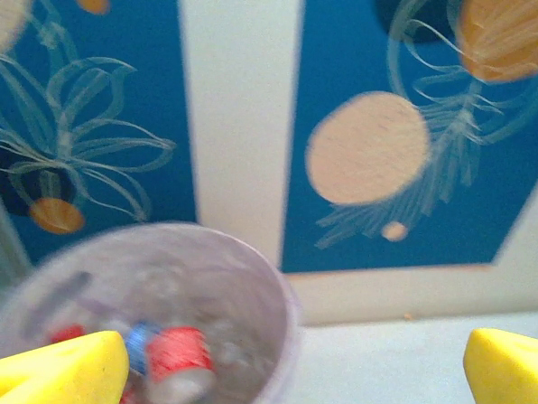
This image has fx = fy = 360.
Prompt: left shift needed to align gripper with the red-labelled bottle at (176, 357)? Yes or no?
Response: Yes

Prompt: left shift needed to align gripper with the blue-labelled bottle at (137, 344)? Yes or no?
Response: Yes

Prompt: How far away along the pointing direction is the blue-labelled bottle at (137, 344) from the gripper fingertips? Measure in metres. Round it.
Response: 0.20 m

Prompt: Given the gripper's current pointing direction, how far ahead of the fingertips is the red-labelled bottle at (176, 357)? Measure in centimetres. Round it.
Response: 17 cm

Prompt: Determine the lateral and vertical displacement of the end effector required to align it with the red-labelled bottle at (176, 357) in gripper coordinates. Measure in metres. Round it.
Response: Left 0.11 m; down 0.19 m

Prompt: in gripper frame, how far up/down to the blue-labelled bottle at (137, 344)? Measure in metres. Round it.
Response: Down 0.21 m

